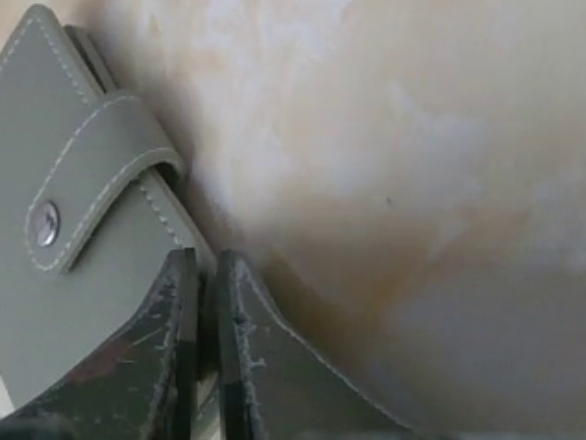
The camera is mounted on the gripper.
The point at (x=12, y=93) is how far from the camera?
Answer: 19 centimeters
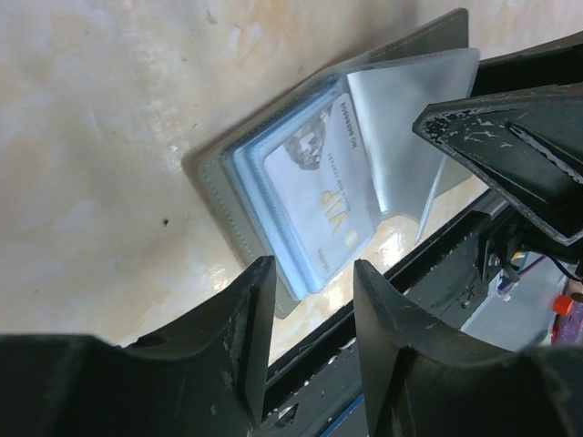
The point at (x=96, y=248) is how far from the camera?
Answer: 14 centimeters
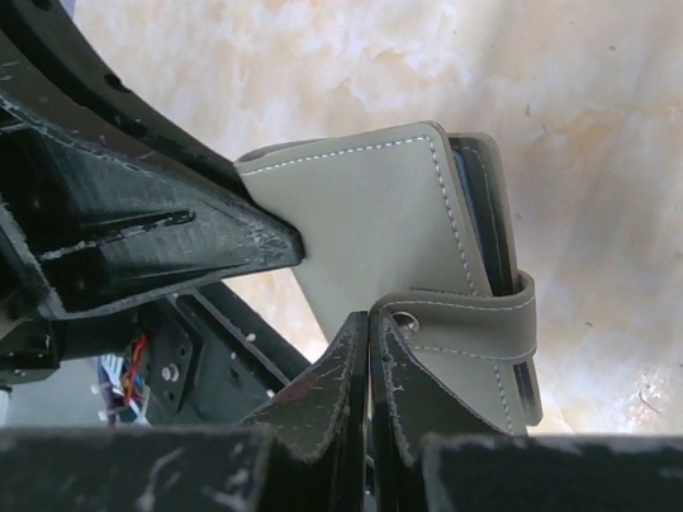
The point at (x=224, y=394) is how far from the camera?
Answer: 40 centimeters
